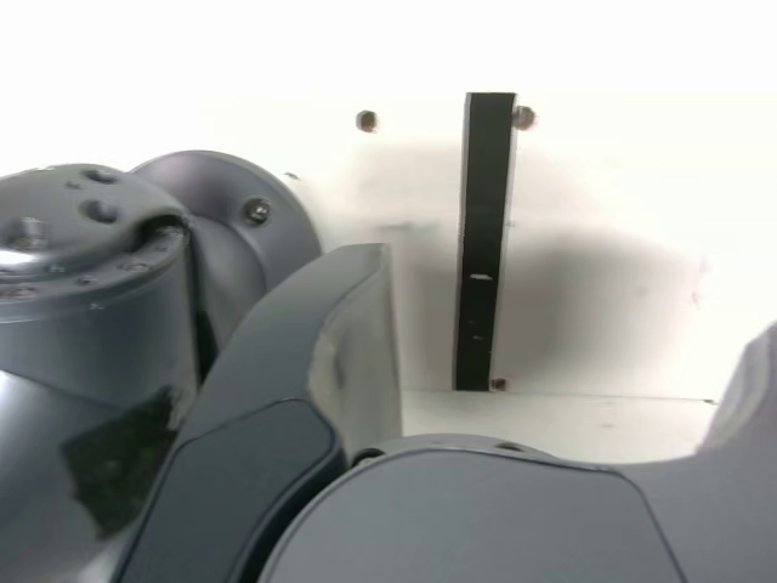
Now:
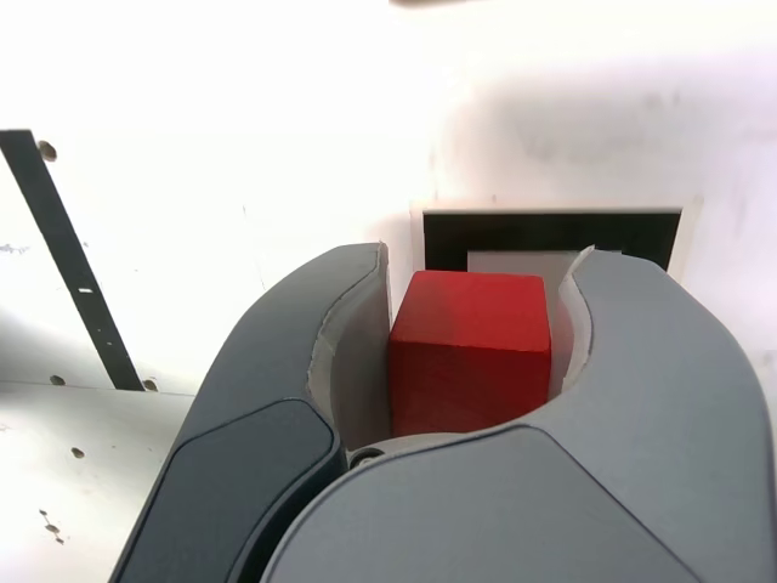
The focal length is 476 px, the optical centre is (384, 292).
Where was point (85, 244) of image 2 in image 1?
[510, 224]
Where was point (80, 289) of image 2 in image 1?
[473, 275]
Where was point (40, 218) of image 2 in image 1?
[470, 193]
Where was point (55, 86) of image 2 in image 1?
[577, 48]
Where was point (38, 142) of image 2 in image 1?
[516, 107]
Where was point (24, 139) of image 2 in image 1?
[503, 103]
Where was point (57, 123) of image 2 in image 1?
[556, 88]
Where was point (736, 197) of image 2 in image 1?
out of view
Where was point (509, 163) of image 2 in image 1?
out of view
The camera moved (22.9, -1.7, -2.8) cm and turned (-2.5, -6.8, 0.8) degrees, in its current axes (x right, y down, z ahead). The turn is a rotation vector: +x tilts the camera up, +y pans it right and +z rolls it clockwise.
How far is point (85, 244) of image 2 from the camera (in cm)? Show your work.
In image 1: (510, 224)
Lens distortion: small
Without the rotation = (510, 224) rotated by (2.5, 6.8, -0.8) degrees = (573, 197)
Shift in x = 573 - 85 = 488 px
Pixels from centre = 573 - 384 = 189 px
Depth = (focal length * move right - pixels from centre * move ahead) / shift = (476 * 22.9 - 189 * (-2.8)) / 488 = (10900.4 - (-529.2)) / 488 = 11429.6 / 488 = 23.4 cm
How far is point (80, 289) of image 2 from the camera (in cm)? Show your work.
In image 1: (473, 275)
Lens distortion: small
Without the rotation = (473, 275) rotated by (2.5, 6.8, -0.8) degrees = (533, 252)
Shift in x = 533 - 80 = 453 px
Pixels from centre = 533 - 384 = 149 px
Depth = (focal length * move right - pixels from centre * move ahead) / shift = (476 * 22.9 - 149 * (-2.8)) / 453 = (10900.4 - (-417.2)) / 453 = 11317.6 / 453 = 25.0 cm
